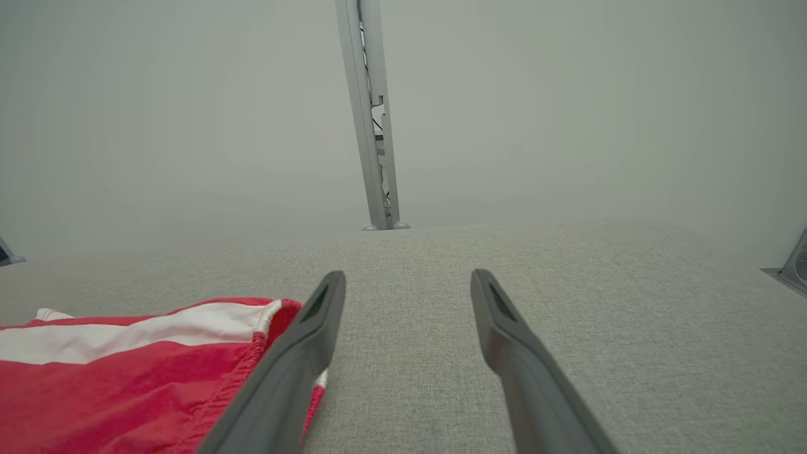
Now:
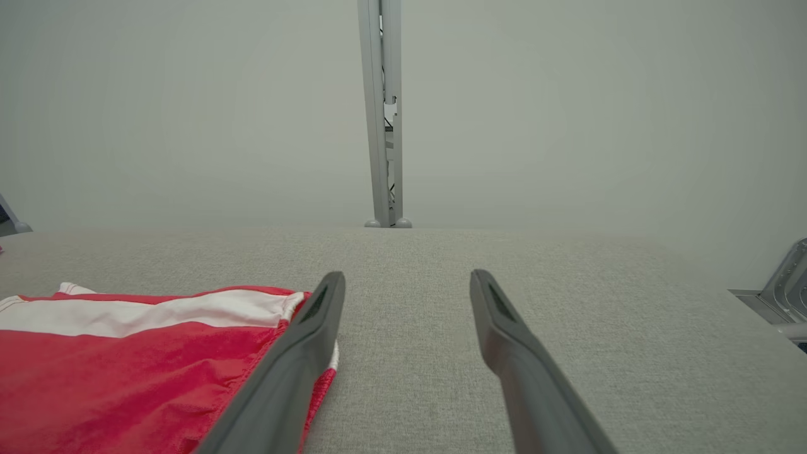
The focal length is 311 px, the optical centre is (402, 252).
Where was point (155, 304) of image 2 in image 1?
[128, 325]
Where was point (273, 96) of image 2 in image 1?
[258, 106]
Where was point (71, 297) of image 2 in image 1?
[45, 324]
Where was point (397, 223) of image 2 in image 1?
[394, 227]
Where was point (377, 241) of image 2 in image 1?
[369, 244]
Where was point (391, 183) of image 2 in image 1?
[386, 189]
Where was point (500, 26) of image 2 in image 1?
[484, 14]
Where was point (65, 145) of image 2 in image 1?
[54, 174]
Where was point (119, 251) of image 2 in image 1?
[100, 274]
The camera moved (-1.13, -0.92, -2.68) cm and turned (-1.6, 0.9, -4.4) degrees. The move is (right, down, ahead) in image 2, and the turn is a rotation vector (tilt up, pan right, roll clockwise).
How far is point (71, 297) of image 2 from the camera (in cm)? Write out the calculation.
Match in image 1: (45, 324)
Lens distortion: too large to triangulate
Estimated depth ≈ 26.7 cm
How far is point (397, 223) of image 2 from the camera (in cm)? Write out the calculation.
Match in image 1: (394, 227)
Lens distortion: small
Corrected for the turn = (394, 227) rotated by (1.6, -0.9, 4.4) degrees = (391, 218)
Shift in x = 391 − 397 = -6 px, too small to triangulate
Estimated depth ≈ 74.7 cm
